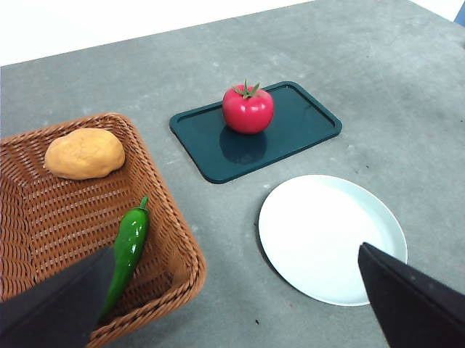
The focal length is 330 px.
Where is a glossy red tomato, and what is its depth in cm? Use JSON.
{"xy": [248, 110], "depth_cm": 50.3}
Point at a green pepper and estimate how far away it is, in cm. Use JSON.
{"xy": [128, 246], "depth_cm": 36.2}
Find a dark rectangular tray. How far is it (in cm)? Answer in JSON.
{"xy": [223, 154], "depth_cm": 51.4}
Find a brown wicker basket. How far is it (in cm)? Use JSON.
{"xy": [57, 220], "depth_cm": 40.8}
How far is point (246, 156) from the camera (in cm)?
51.5
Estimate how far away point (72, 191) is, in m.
0.44
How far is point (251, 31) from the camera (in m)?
0.79
